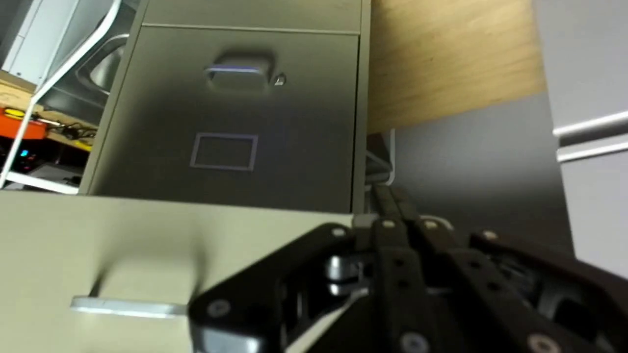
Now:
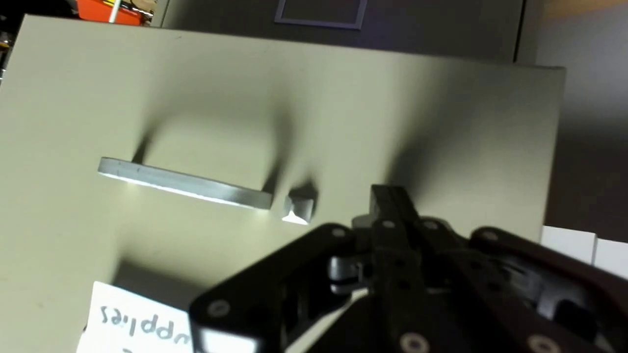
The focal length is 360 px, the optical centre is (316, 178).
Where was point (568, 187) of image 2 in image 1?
hidden
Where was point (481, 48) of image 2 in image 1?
[331, 183]
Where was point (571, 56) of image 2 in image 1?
[420, 153]
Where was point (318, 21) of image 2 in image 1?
[222, 167]
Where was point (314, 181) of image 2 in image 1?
hidden
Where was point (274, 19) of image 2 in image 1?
[189, 164]
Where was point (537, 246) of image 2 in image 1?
on the gripper
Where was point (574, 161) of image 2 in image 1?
hidden
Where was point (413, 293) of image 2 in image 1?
on the gripper
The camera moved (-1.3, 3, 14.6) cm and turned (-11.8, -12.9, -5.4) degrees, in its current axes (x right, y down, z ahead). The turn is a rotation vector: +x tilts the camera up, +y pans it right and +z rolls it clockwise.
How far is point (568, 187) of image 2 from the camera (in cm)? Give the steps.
Match in image 1: hidden, so can't triangulate
Estimated depth ≈ 79.7 cm
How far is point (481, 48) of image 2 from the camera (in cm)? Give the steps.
Match in image 1: (331, 183)
Lens distortion: small
Corrected for the turn = (331, 183) rotated by (11.8, 12.9, 5.4) degrees = (419, 112)
Parallax in y = 112 − 48 = 64 px
Pixels from centre = 112 − 178 = -66 px
Depth = (focal length × move down − pixels from centre × move ahead) ÷ parallax = (360 × 3 − (-66) × 14.6) ÷ 64 = (1080 − (-963.6)) ÷ 64 = 2043.6 ÷ 64 = 31.9 cm
